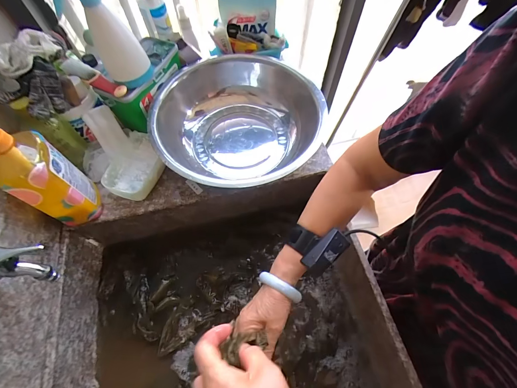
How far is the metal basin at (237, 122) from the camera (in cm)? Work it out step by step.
Endpoints: (147, 120), (325, 120)
Physical size: about 40.4 cm
Size in the image = 325 - 147 = 178 px
Focal length: about 260 px
Depth = focal length * physical size / size in the image = 260 * 40.4 / 178 = 59.0 cm
